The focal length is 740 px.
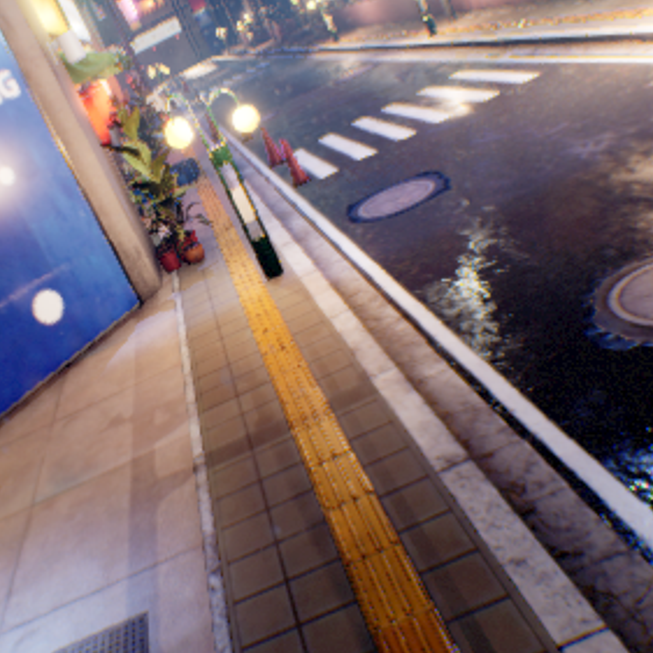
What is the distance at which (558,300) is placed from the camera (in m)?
6.45

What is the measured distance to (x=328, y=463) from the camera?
5204 millimetres

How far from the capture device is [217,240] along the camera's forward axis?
11.3m

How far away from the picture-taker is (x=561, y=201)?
820 cm

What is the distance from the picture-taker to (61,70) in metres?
9.91

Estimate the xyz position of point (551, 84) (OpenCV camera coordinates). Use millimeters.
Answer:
(3409, -3853, 12358)

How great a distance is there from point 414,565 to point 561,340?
8.07ft

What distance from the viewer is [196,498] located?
17.7 ft

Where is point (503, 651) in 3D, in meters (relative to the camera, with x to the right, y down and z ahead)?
(0.72, 1.39, 3.56)

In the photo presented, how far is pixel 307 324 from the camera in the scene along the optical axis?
7325mm

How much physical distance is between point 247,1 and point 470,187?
64.4 meters

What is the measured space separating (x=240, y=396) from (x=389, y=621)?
116 inches

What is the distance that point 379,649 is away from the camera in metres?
3.76

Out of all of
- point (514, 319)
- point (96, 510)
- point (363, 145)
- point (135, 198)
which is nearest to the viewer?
point (96, 510)

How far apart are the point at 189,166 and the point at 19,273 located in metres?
8.72

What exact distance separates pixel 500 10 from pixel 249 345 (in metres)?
15.9

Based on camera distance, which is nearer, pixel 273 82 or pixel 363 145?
pixel 363 145

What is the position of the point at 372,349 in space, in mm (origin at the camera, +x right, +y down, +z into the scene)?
(328, 169, 6392)

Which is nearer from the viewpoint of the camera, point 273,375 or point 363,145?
point 273,375

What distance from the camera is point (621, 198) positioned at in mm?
7710

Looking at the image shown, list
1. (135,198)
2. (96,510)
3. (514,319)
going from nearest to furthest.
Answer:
(96,510) → (514,319) → (135,198)

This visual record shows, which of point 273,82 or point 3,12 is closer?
point 3,12

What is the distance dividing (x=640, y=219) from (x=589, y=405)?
2704 mm
